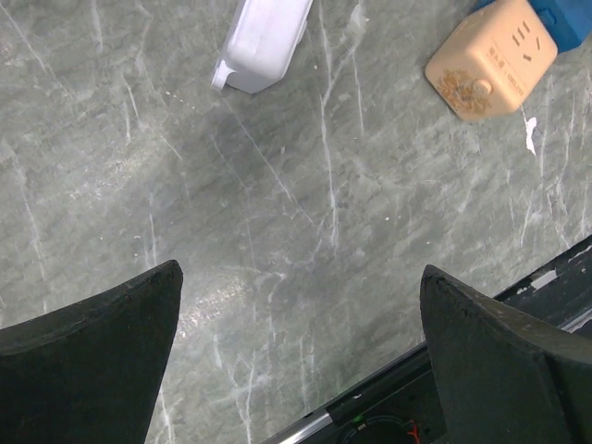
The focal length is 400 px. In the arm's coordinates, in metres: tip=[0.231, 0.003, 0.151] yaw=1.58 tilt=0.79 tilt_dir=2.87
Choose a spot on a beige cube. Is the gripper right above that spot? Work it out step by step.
Beige cube: pixel (490, 62)
Where the gripper would land: (254, 221)
Gap right in the picture ≈ 0.143 m
Gap up in the picture ≈ 0.107 m
Picture right, in the arm's axes = (cos(yaw), sin(yaw)) = (cos(1.58), sin(1.58)) = (-0.009, 1.000)
Picture up, in the arm's axes = (-sin(yaw), cos(yaw)) = (-1.000, -0.009)
Move = gap right × picture right + gap up × picture up = 0.143 × (-0.009, 1.000) + 0.107 × (-1.000, -0.009) = (-0.108, 0.142) m
Target = tip + move = (0.231, 0.003) + (-0.108, 0.142) = (0.123, 0.145) m
Distance to move = √((-0.108)² + 0.142²) = 0.178 m
Lined up (within 0.02 m)? 0.178 ≥ 0.02, so no
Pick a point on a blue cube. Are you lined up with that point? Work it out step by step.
Blue cube: pixel (564, 22)
Where the gripper would land: (254, 221)
Gap right in the picture ≈ 0.197 m
Gap up in the picture ≈ 0.136 m
Picture right, in the arm's axes = (cos(yaw), sin(yaw)) = (cos(1.58), sin(1.58)) = (-0.009, 1.000)
Picture up, in the arm's axes = (-sin(yaw), cos(yaw)) = (-1.000, -0.009)
Move = gap right × picture right + gap up × picture up = 0.197 × (-0.009, 1.000) + 0.136 × (-1.000, -0.009) = (-0.138, 0.196) m
Target = tip + move = (0.231, 0.003) + (-0.138, 0.196) = (0.093, 0.199) m
Distance to move = √((-0.138)² + 0.196²) = 0.240 m
Lined up (within 0.02 m)? 0.240 ≥ 0.02, so no
